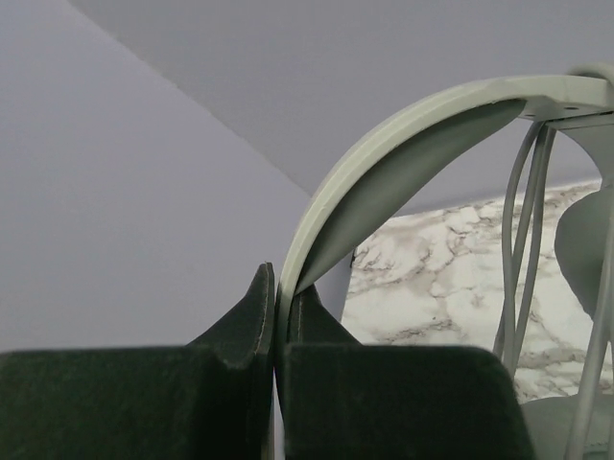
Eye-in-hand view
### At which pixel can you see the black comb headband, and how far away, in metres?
Not in the image.

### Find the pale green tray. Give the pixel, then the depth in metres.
No pale green tray in this image.

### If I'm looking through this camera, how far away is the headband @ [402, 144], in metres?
0.107

